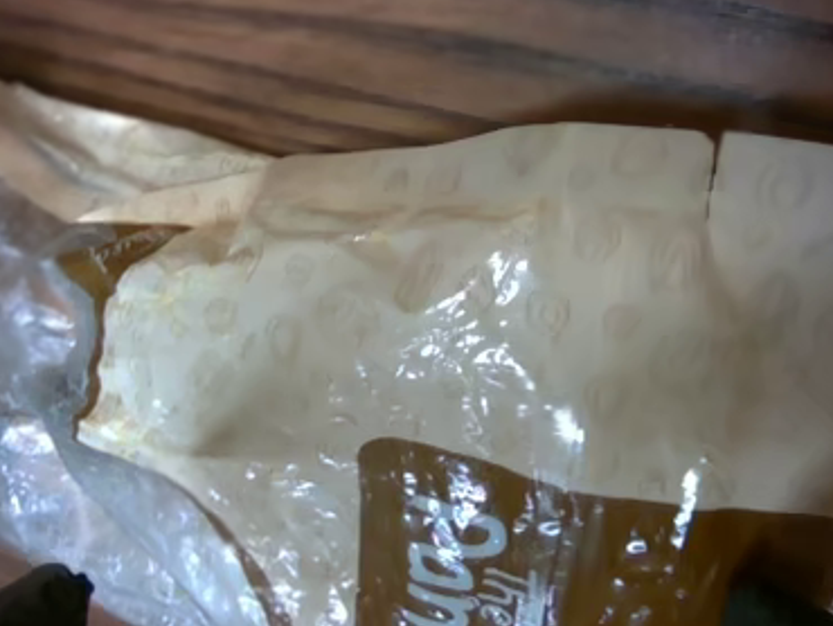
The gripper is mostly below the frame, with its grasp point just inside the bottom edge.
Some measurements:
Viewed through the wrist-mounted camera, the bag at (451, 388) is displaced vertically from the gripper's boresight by 25 millimetres up.
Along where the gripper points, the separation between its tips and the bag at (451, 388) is 14 millimetres.
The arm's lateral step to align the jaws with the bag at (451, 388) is 4 millimetres to the right.
